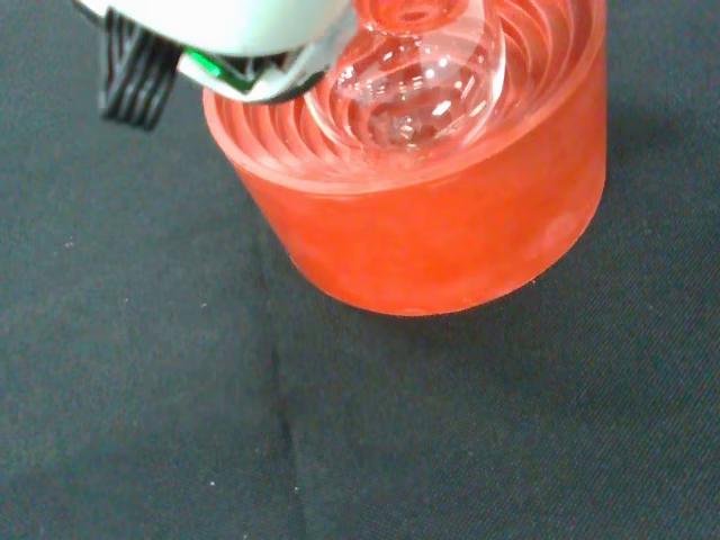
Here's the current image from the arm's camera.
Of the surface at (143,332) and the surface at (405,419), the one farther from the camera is the surface at (143,332).
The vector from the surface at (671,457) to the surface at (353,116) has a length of 0.102 m.
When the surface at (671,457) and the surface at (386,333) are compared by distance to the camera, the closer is the surface at (671,457).
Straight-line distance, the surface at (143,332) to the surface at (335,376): 0.061 m.
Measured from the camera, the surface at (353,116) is 0.167 m away.
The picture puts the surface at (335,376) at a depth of 0.169 m.
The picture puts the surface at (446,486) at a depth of 0.147 m.
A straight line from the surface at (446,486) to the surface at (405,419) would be 0.018 m long.
